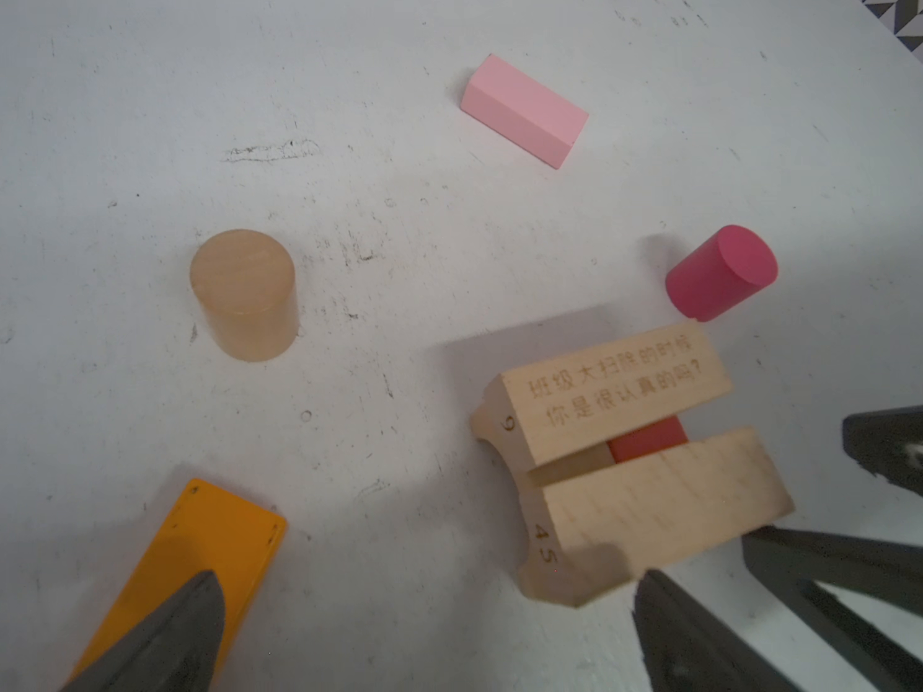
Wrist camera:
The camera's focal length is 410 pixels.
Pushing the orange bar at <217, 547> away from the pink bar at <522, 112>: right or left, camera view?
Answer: left
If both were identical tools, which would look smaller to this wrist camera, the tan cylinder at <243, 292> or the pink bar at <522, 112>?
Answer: the pink bar
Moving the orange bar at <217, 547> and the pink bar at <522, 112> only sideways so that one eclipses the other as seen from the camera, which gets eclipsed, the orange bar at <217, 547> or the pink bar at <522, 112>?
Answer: the pink bar
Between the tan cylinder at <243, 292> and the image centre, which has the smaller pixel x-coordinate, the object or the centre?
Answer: the object
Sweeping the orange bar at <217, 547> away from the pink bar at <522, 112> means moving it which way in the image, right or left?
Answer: left
